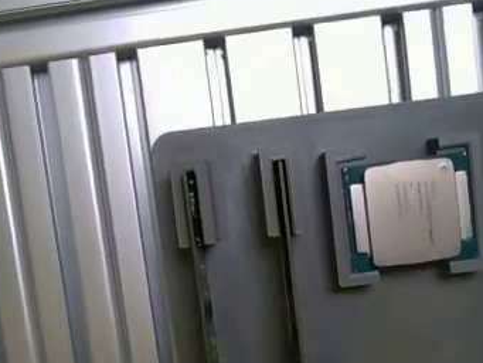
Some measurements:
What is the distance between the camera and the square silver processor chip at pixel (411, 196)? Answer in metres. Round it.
about 0.23 m
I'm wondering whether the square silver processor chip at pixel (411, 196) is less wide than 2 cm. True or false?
false
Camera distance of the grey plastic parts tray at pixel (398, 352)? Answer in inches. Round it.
about 10 in
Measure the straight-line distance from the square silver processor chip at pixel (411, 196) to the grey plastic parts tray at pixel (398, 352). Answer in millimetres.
about 70 mm
